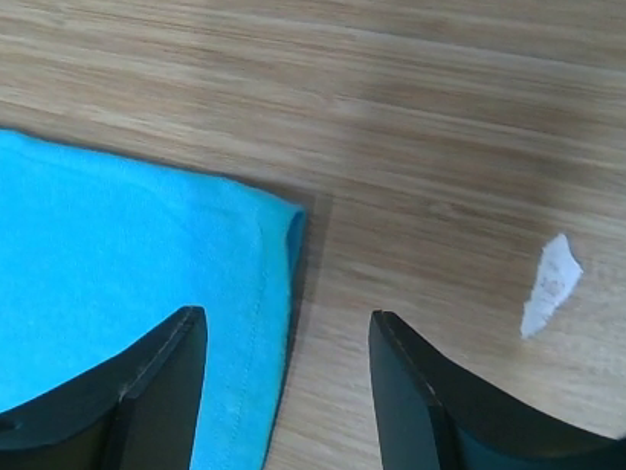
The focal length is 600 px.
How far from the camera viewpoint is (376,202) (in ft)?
0.55

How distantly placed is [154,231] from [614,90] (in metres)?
0.14

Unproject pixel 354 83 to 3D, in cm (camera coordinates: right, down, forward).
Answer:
(1.1, -4.1, 16.3)

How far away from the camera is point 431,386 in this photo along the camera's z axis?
9.1cm

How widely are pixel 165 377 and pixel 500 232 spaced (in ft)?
0.32

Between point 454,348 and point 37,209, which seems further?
point 37,209

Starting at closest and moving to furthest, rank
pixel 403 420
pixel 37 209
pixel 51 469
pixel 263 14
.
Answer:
pixel 51 469 → pixel 403 420 → pixel 263 14 → pixel 37 209

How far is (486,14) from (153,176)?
0.11 m

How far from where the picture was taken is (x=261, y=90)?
172 millimetres

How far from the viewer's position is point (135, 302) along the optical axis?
0.670 ft

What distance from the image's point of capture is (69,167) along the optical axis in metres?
0.20

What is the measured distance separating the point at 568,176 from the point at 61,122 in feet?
0.52

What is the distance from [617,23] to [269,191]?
0.10 m

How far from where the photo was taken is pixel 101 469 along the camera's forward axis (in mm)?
69

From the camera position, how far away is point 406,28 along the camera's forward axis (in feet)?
0.51

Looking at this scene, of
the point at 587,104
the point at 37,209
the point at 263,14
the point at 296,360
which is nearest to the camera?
the point at 587,104

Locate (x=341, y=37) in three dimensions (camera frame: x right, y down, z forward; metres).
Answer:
(0.007, -0.053, 0.161)

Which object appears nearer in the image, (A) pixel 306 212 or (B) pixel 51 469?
(B) pixel 51 469

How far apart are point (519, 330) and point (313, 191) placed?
2.70 inches

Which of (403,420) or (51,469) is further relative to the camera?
(403,420)

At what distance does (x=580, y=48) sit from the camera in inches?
5.63

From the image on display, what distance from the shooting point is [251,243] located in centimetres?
18.4

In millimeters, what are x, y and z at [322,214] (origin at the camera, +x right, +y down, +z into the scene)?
(3, -6, 174)
